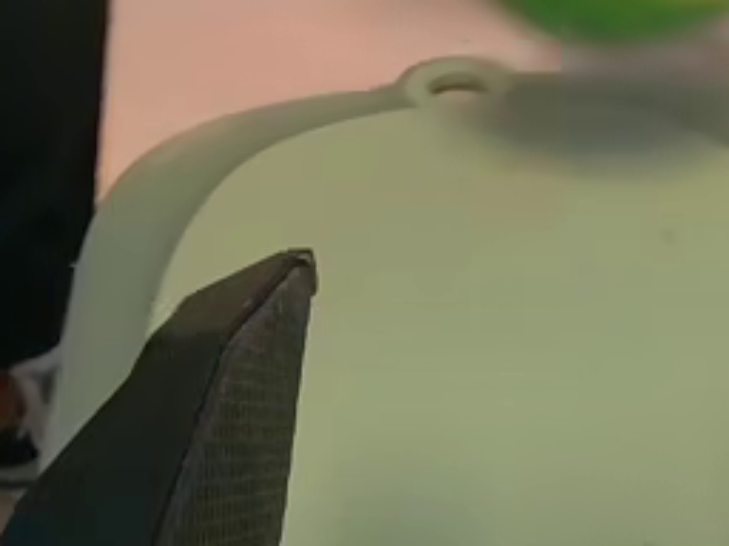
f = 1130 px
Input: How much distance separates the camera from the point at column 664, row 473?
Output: Maybe 20.8cm.
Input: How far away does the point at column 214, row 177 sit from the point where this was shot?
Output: Roughly 29.1cm.
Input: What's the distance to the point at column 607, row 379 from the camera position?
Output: Its depth is about 22.8cm.
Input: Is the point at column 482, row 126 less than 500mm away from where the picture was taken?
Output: yep
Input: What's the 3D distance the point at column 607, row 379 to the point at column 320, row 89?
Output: Around 14.5cm.
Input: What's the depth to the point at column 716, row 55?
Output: It's roughly 34.0cm from the lens.
